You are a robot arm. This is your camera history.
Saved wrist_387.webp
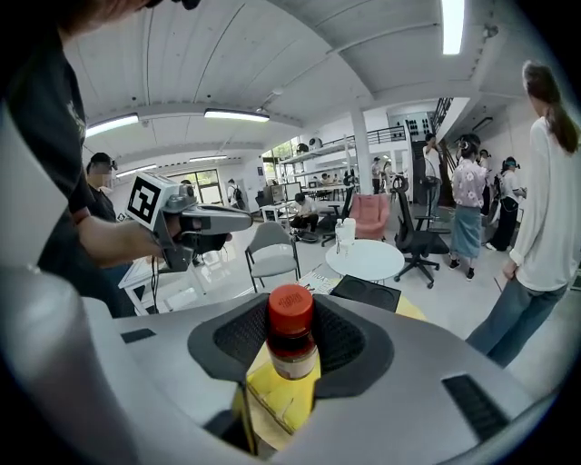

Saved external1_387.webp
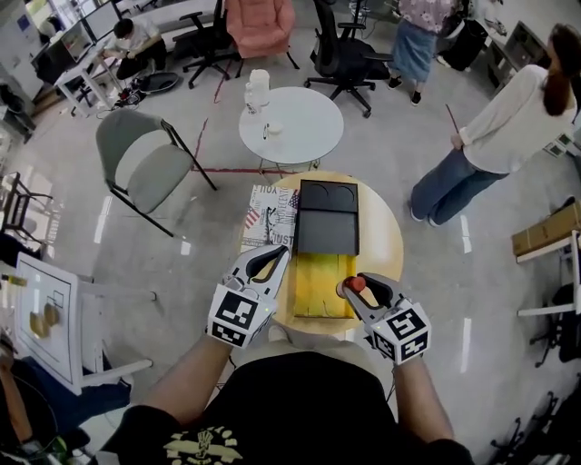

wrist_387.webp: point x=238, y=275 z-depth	7.2 feet.
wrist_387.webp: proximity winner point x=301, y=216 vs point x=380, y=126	Point x=301, y=216.
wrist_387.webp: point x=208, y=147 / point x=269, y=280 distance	13.6 feet.
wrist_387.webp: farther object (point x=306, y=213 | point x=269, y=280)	Point x=306, y=213.
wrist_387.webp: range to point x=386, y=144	19.1 feet.
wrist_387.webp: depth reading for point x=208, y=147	11.2 feet.
